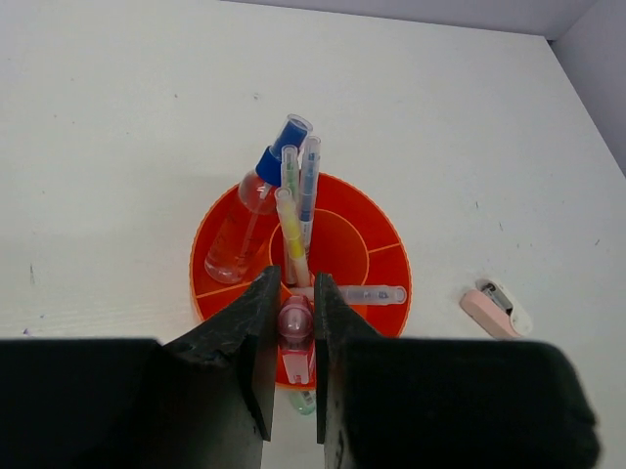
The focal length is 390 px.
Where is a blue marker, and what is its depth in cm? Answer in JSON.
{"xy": [309, 173], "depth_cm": 20.0}
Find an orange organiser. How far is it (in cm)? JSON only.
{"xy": [357, 246], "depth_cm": 24.4}
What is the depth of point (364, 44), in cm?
50.1
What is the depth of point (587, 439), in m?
0.029
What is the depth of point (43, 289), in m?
0.282
